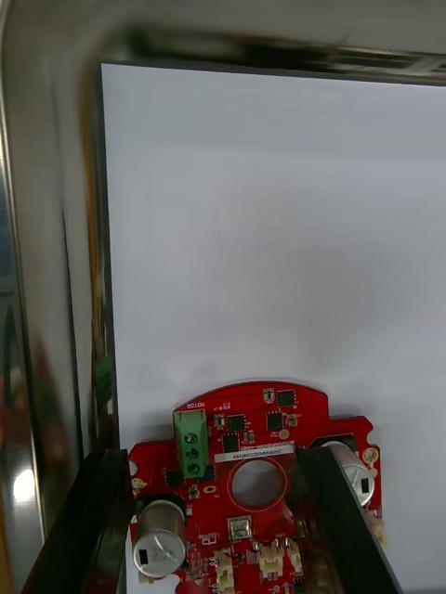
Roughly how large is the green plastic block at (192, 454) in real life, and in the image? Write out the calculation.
Actual size: about 2.0 cm
Edge pixels: (189, 412), (195, 477)
Size in the image = sqrt((195 - 189)^2 + (477 - 412)^2) = 65 px
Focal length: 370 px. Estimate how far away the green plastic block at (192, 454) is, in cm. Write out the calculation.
Depth = focal length * actual size / size in the image = 370 * 2.0 / 65 = 11.4 cm
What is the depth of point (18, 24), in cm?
7.4
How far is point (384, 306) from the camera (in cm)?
12.4
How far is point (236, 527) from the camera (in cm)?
12.8
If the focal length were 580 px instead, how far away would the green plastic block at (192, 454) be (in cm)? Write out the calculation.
Depth = focal length * actual size / size in the image = 580 * 2.0 / 65 = 17.8 cm
